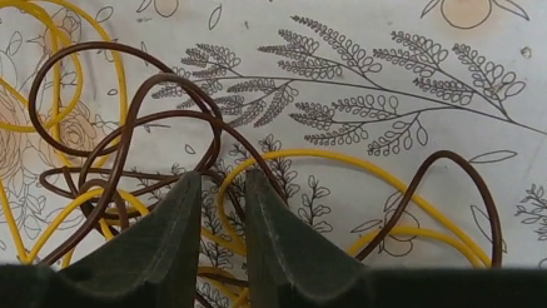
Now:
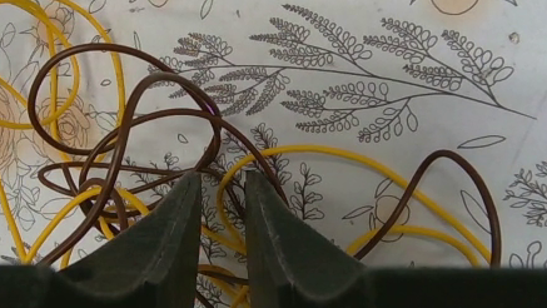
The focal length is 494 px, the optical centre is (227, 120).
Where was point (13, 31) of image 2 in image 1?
[19, 40]
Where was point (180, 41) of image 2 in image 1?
[188, 52]
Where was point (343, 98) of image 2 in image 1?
[352, 111]
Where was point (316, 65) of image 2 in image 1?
[325, 78]
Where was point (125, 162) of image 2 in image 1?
[130, 169]
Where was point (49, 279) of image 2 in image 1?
on the gripper
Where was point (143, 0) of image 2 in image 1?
[150, 10]
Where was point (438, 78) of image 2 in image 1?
[449, 92]
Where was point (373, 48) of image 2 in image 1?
[383, 61]
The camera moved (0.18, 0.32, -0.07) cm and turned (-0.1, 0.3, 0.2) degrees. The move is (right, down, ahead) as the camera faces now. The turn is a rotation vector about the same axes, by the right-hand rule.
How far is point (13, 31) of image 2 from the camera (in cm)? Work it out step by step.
Same point in image 1: (19, 40)
Lens distortion: small
With the camera's turn undone = (19, 40) rotated by (0.1, -0.3, -0.2) degrees = (16, 40)
Disparity in y = 40 - 31 = 9 px, too small to triangulate
Depth by eye ~ 19.1 cm
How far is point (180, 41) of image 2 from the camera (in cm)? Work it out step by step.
Same point in image 1: (188, 52)
Lens distortion: small
With the camera's turn undone = (188, 52) rotated by (0.1, -0.3, -0.2) degrees = (185, 51)
Disparity in y = 51 - 41 = 10 px
Pixels from centre = 51 - 120 = -69 px
Depth = (focal length * move down - pixels from centre * move ahead) / disparity = (494 * 0.32 - (-69) * (-0.07)) / 10 = (158.08 - 4.83) / 10 = 153.25 / 10 = 15.3 cm
